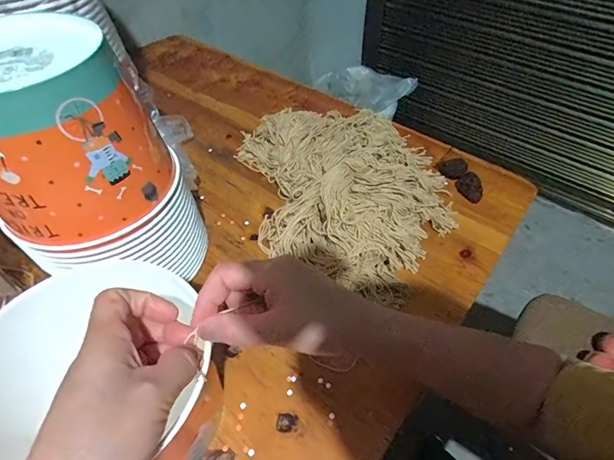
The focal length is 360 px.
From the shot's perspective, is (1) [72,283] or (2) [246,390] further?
(2) [246,390]

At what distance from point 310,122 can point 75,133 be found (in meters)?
0.34

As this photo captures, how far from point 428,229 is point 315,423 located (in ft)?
0.89

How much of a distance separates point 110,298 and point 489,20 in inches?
47.21

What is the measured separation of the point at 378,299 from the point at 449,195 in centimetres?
20.4

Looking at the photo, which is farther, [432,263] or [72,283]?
[432,263]

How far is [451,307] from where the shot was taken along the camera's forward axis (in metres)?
0.41

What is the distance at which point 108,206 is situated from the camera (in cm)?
31.9

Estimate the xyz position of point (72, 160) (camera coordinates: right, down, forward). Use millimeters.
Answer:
(-174, -52, 281)

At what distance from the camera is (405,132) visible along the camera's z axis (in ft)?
1.97

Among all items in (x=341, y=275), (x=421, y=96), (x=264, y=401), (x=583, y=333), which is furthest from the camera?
(x=421, y=96)

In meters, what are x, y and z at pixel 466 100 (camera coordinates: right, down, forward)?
(0.616, -0.501, 1.362)

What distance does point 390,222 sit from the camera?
0.43m

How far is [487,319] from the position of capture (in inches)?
45.14

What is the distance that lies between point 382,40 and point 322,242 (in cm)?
129.5

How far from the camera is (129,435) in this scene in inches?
6.87

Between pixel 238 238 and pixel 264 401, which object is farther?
pixel 238 238

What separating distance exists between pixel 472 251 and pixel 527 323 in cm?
40.5

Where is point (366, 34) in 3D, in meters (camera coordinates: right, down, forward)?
(0.250, -0.812, 1.491)

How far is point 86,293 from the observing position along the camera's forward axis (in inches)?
12.78

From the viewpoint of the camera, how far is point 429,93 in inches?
56.58

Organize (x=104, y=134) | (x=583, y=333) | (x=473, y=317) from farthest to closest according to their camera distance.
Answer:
1. (x=473, y=317)
2. (x=583, y=333)
3. (x=104, y=134)

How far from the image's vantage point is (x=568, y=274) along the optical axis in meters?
1.19
